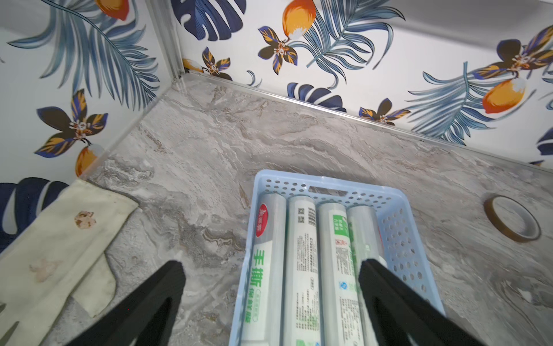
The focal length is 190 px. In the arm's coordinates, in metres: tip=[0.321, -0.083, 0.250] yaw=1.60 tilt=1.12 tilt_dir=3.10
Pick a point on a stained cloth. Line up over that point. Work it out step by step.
Stained cloth: at (60, 239)
Going straight down, the gripper lands at: (251, 300)
Gap right in the picture ≈ -0.299 m
Gap up in the picture ≈ 0.075 m
Picture right, in the arm's axes = (cos(yaw), sin(yaw)) = (cos(1.60), sin(1.60)) = (-0.029, 1.000)
Picture up, in the arm's axes = (-sin(yaw), cos(yaw)) = (-1.000, -0.029)
Move = gap right · picture right + gap up · picture up = -0.299 · (-0.029, 1.000) + 0.075 · (-1.000, -0.029) = (-0.066, -0.301) m
New position = tip + move = (0.321, -0.083) + (-0.066, -0.301) = (0.255, -0.384) m
Length of the move = √((-0.066)² + (-0.301)²) = 0.308 m
Lined up to begin with (within 0.02 m)? 0.308 ≥ 0.02, so no
